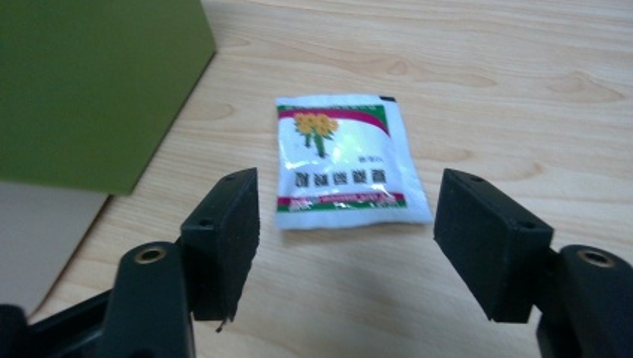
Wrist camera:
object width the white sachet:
67 mm
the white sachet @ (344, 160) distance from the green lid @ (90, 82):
113 mm
